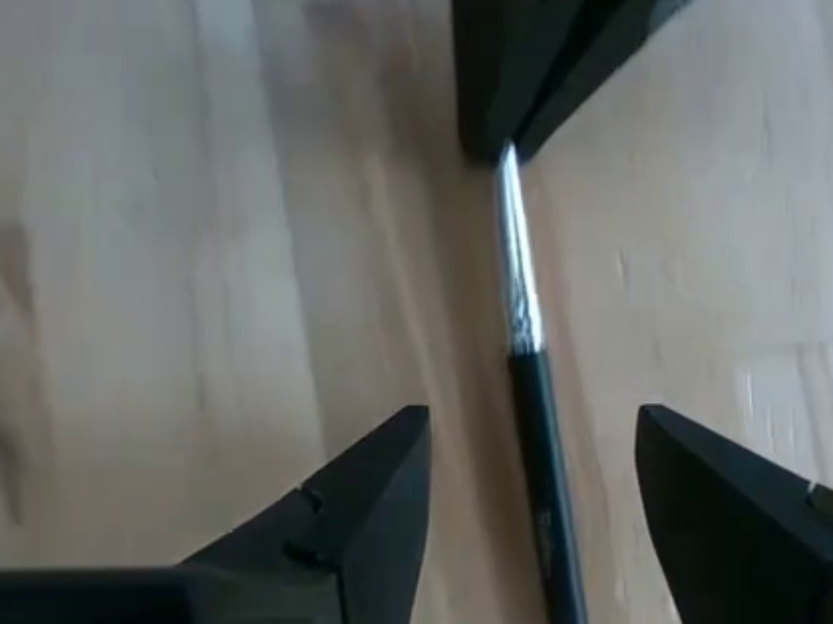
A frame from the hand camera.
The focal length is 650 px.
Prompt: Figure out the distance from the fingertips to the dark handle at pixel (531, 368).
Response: 0.020 m

